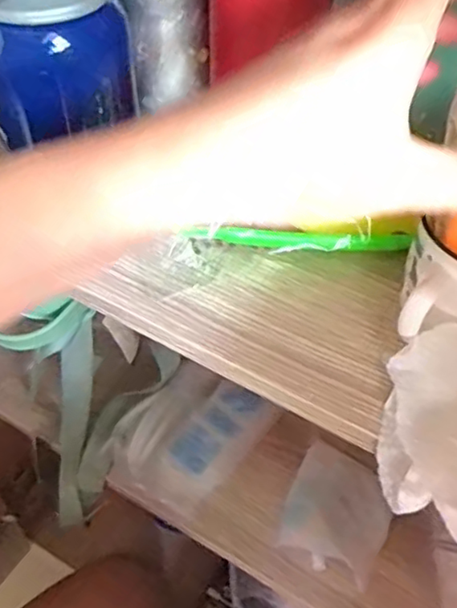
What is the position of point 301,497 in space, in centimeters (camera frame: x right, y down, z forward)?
(5.9, 15.5, 50.2)

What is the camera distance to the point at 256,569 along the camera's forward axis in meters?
0.50

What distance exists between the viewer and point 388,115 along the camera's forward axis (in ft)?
0.60

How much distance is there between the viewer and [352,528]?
0.49 meters

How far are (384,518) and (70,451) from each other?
10.52 inches

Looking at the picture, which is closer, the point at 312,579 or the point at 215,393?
the point at 312,579

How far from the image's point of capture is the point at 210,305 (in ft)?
1.06

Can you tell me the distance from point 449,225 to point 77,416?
1.210 ft

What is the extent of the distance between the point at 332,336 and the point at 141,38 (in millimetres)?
191

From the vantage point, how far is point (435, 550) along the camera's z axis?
18.15 inches

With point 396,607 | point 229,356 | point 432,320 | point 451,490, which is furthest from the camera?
point 396,607

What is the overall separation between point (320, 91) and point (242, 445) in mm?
404

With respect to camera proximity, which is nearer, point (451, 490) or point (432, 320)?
point (451, 490)

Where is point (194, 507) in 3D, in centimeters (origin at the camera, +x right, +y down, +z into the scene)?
(-2.7, 16.5, 51.4)

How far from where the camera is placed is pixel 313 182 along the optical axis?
190mm

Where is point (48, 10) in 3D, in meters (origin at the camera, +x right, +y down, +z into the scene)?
(-0.078, -0.128, 0.262)

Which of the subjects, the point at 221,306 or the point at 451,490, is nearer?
the point at 451,490

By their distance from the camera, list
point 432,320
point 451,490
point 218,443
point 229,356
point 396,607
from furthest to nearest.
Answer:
point 218,443 → point 396,607 → point 229,356 → point 432,320 → point 451,490

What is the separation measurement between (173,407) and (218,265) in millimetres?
229

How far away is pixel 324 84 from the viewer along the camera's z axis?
0.587 ft

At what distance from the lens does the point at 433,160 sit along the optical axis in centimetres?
18.6

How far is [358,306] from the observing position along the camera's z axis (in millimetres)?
330

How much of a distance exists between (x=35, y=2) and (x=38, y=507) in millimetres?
619
